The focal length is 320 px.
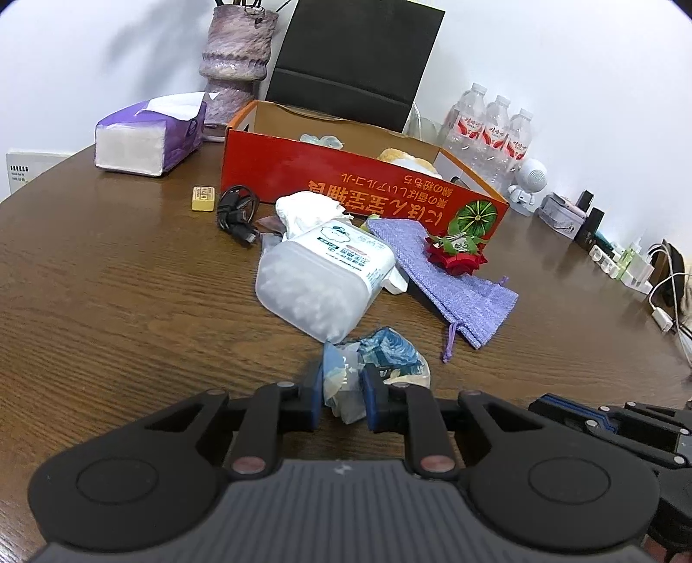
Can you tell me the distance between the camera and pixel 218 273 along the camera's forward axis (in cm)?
22.0

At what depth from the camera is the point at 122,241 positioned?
0.701 feet

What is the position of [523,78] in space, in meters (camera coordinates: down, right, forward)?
(-0.486, 0.411, 0.533)

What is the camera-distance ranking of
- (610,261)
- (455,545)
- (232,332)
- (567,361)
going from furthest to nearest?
(610,261)
(567,361)
(232,332)
(455,545)

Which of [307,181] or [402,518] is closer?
[402,518]

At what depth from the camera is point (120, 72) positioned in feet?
1.683

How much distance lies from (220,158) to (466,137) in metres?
0.492

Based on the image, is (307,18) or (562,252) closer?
(307,18)

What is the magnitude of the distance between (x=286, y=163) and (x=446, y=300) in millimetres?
194

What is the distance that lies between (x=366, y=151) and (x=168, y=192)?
0.335 m

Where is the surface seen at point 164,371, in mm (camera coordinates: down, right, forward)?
(42, -96, 150)

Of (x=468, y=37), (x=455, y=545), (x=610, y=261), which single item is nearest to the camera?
(x=455, y=545)

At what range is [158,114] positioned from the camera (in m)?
0.271

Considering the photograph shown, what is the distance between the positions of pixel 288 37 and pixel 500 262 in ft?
1.660

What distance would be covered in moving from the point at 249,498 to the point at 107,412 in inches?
4.91

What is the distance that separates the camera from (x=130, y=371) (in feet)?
0.466

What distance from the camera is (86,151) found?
32.7 centimetres

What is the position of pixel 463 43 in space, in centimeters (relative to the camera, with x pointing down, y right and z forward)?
(-53.0, 25.5, 50.3)

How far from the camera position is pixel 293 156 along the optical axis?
0.944 ft

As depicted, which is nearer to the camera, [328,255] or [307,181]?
[328,255]

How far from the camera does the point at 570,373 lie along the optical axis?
0.816ft

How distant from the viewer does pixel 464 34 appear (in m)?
0.489

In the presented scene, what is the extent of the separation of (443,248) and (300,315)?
0.526 feet
